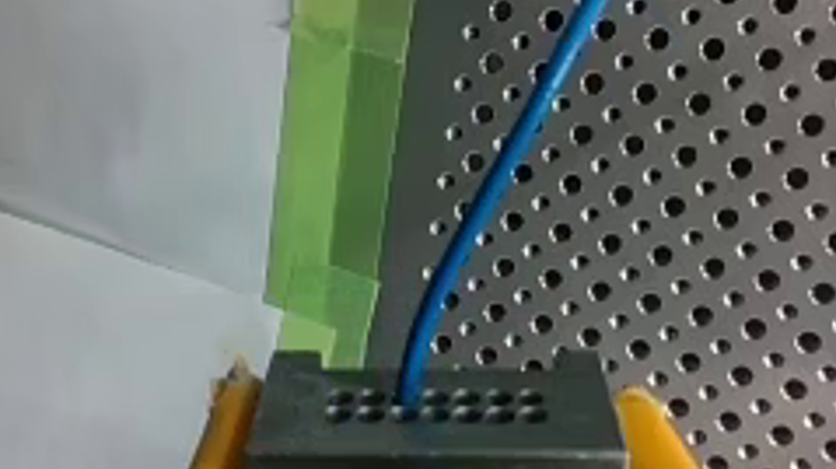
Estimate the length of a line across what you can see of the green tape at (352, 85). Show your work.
Actual size ≈ 4.8 cm
Endpoints: (287, 77), (398, 92)
Apparent size = √((398 − 287)² + (92 − 77)²) = 112 px
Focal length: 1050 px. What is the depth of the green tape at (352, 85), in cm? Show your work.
Distance from the camera = focal length × actual size ÷ apparent size = 1050 × 4.8 ÷ 112 = 45.0 cm
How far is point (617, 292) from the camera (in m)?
0.42
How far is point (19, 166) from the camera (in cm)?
49.4
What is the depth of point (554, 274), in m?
0.43
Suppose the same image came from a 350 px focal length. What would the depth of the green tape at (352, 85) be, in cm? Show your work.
Distance from the camera = focal length × actual size ÷ apparent size = 350 × 4.8 ÷ 112 = 15.0 cm
